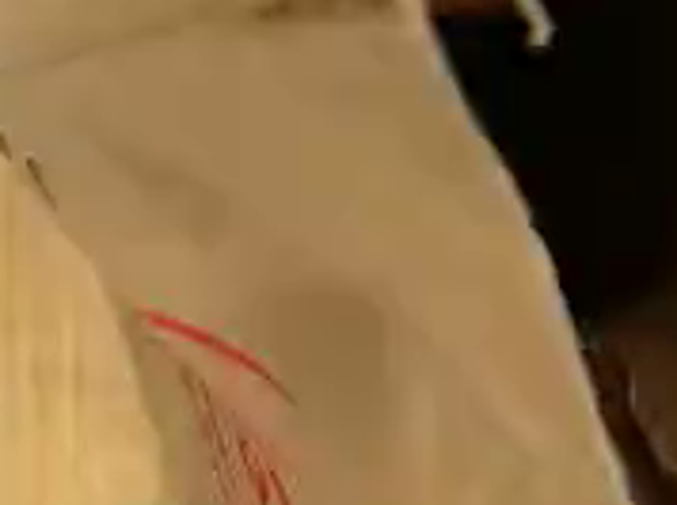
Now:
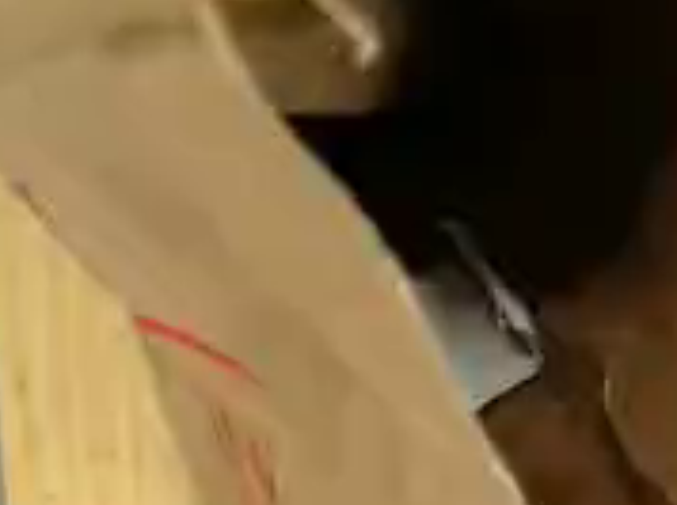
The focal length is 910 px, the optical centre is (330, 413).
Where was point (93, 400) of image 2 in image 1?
[38, 323]
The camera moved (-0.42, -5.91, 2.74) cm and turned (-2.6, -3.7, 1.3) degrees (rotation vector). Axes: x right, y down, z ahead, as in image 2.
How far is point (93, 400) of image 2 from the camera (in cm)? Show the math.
Same point in image 1: (38, 323)
Lens distortion: small
Corrected for the turn = (38, 323) rotated by (2.6, 3.7, -1.3) degrees = (98, 289)
Shift in y = 289 - 400 = -111 px
Pixels from centre = 289 - 413 = -124 px
Depth = (focal length · move down - pixels from centre · move ahead) / shift = (910 · (-5.91) - (-124) · 2.74) / (-111) = (-5378.1 - (-339.76)) / (-111) = -5038.34 / (-111) = 45.4 cm
